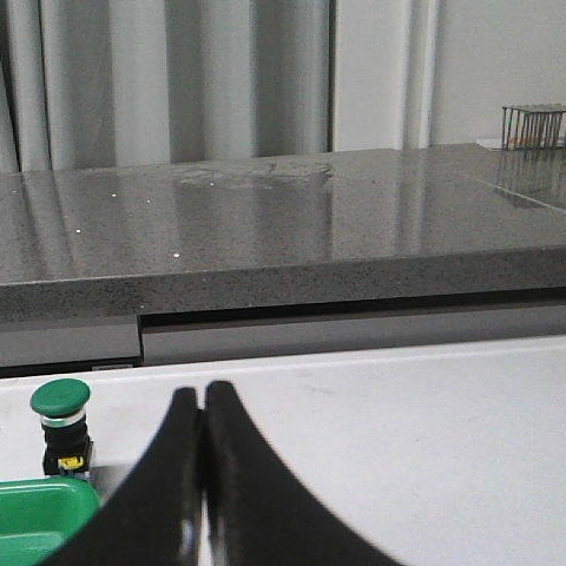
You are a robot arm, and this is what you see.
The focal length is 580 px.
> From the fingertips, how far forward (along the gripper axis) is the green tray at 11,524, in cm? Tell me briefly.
19.3 cm in the pointing direction.
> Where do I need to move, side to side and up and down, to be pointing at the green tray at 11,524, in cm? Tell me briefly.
Approximately 12.3 cm left and 21.1 cm down.
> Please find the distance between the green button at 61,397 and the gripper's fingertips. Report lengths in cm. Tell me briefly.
28.3 cm from the fingertips.
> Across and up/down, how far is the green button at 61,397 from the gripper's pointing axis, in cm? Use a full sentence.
It's 9.3 cm left and 14.1 cm down in the gripper's frame.
